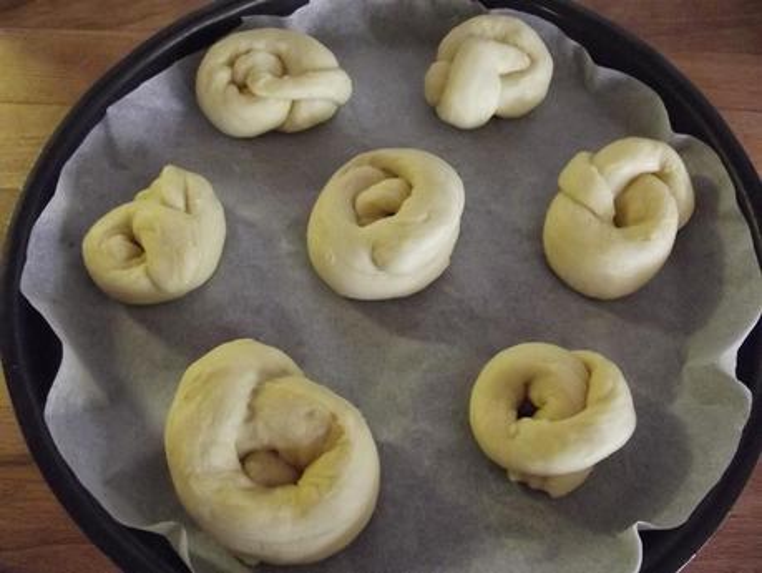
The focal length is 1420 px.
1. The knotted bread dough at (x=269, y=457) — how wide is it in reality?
7.2 cm
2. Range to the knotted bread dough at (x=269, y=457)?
55.1 cm
